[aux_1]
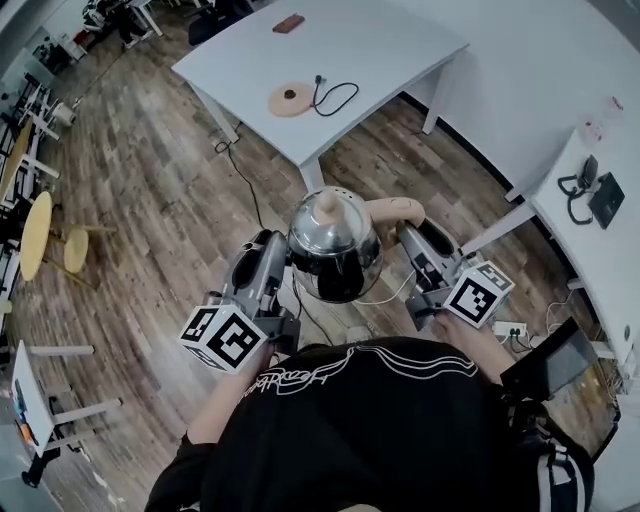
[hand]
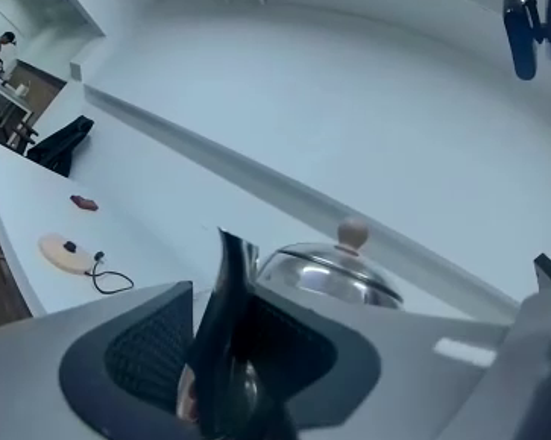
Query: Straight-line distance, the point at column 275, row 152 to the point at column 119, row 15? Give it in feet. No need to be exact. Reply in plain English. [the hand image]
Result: The distance is about 9 feet.
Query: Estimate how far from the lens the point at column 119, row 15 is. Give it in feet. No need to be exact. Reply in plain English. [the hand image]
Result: Looks like 6 feet.
